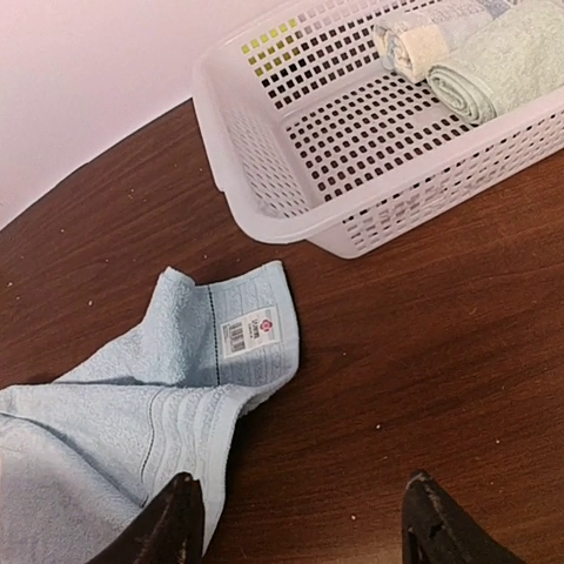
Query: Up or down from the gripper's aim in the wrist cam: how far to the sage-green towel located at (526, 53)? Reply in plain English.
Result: Offset is 15.2 cm up.
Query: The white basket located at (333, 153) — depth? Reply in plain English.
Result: The camera is 34.2 cm from the white basket.
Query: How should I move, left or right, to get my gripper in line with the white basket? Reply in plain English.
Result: It's right for the white basket.
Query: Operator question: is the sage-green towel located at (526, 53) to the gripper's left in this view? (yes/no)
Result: No
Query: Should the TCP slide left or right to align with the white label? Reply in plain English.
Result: Looks like left.
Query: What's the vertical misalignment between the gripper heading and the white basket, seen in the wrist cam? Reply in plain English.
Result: Approximately 5.3 cm up.
